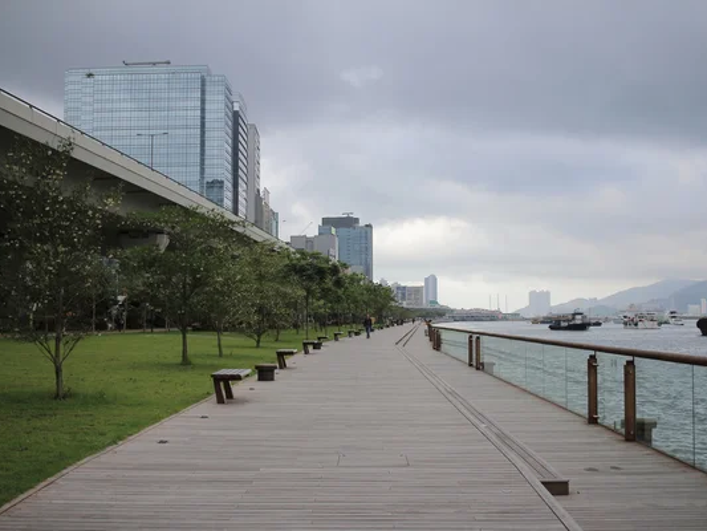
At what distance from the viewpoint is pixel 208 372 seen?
1906 centimetres

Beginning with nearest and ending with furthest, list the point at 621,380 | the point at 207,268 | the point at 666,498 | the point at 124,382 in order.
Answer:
the point at 666,498
the point at 621,380
the point at 124,382
the point at 207,268

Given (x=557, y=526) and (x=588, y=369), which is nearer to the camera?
(x=557, y=526)

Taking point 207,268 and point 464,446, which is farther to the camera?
point 207,268

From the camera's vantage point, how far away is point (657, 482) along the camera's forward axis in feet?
21.2

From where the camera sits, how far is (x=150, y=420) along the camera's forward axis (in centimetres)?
1048

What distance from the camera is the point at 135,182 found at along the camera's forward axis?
3450 centimetres

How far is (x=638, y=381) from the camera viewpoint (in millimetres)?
8314

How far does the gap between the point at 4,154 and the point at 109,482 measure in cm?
2287

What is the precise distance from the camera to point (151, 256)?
22.0m

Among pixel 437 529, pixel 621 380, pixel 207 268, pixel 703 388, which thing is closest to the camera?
pixel 437 529

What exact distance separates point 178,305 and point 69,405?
10324 mm

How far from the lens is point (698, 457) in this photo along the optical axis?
22.7 ft

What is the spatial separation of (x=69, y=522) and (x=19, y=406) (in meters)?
7.73

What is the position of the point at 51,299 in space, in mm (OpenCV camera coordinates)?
(-5495, 615, 12903)

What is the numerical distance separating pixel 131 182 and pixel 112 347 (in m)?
8.20

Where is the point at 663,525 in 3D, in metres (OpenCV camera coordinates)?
(2.24, 1.87, 5.18)

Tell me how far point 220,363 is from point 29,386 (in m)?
8.11

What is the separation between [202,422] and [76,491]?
3.85 meters

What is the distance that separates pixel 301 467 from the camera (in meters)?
6.82

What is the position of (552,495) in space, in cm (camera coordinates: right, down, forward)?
(161, 187, 581)

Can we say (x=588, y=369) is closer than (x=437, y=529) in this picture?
No

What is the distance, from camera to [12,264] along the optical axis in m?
12.9
